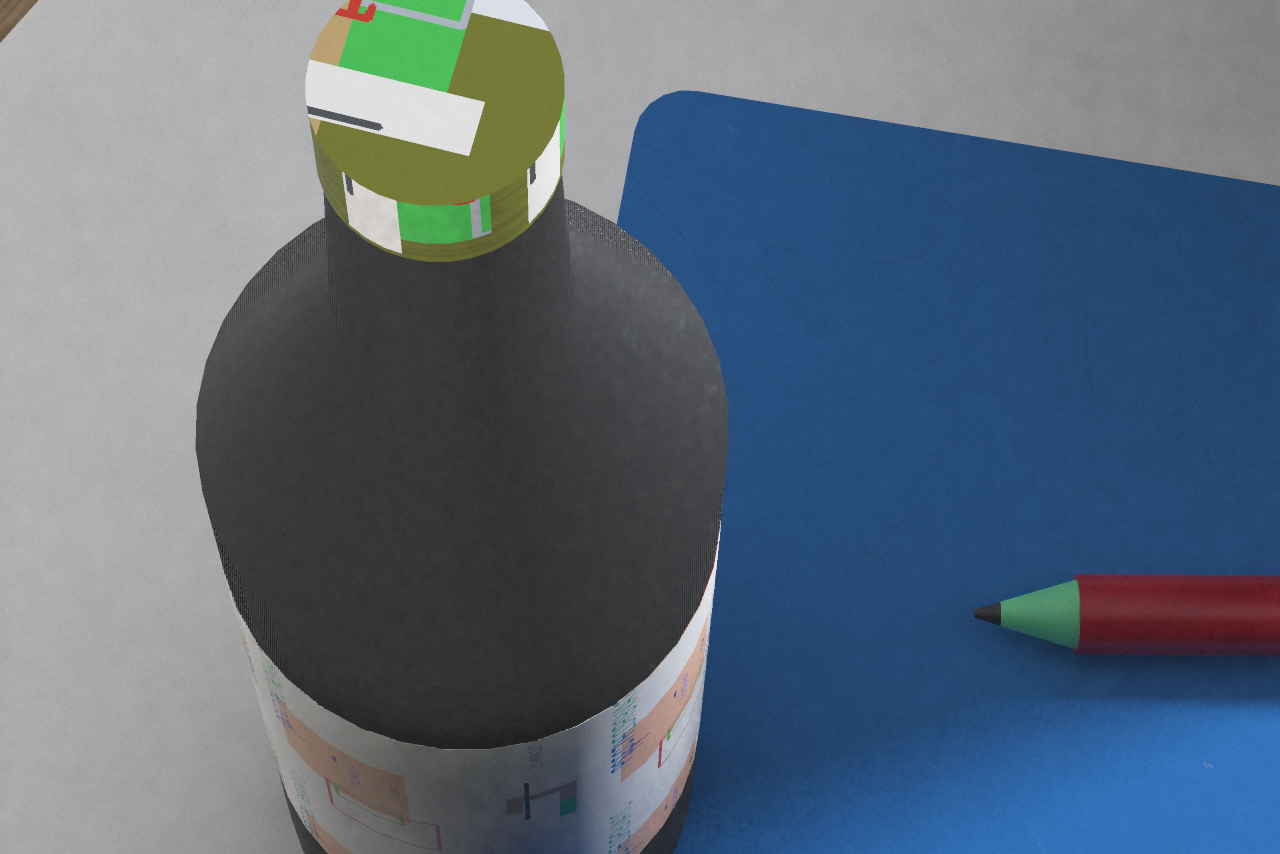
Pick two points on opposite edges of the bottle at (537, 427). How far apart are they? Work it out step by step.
Actual size ≈ 7.5 cm
Edge pixels: (196, 427), (727, 427)
Apparent size = 727 − 196 = 531 px
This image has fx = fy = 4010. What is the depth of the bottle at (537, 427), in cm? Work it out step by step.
Depth = focal length × actual size ÷ apparent size = 4010 × 7.5 ÷ 531 = 56.6 cm
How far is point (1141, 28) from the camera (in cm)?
80.0
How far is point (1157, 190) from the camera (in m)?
0.788
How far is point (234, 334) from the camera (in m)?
0.564
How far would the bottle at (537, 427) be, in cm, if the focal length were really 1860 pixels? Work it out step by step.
Depth = focal length × actual size ÷ apparent size = 1860 × 7.5 ÷ 531 = 26.3 cm
